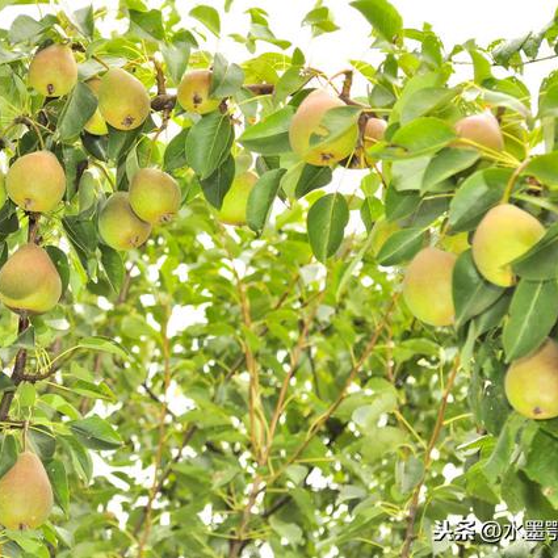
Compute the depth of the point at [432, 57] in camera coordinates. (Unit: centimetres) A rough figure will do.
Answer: The camera sees the point at [432, 57] at a depth of 163 centimetres.
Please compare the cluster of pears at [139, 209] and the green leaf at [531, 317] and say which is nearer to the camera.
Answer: Between the cluster of pears at [139, 209] and the green leaf at [531, 317], the one closer to the camera is the green leaf.
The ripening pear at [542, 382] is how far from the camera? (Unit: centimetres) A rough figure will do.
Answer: The z-distance from the camera to the ripening pear at [542, 382] is 146 centimetres.
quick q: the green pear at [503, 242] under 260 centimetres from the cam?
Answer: Yes
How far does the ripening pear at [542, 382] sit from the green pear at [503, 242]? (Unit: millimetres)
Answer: As the crow flies, the green pear at [503, 242] to the ripening pear at [542, 382] is 137 millimetres.
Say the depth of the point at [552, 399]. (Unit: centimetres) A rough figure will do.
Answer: From where the picture was taken, the point at [552, 399] is about 146 centimetres away.
